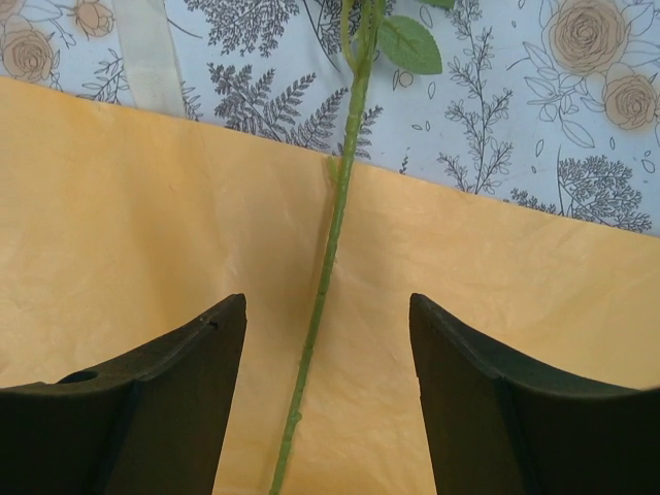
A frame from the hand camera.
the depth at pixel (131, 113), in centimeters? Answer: It's 20.3 cm away.
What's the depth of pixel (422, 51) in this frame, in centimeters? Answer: About 17.6 cm from the camera.
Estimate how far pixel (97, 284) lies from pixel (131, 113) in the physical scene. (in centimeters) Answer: Looks like 9.1 cm.
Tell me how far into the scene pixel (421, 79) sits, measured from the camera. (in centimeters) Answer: Its depth is about 20.4 cm.
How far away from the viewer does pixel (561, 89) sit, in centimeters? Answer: Depth: 20.3 cm.
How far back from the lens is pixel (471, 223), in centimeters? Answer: I'd say 20.6 cm.
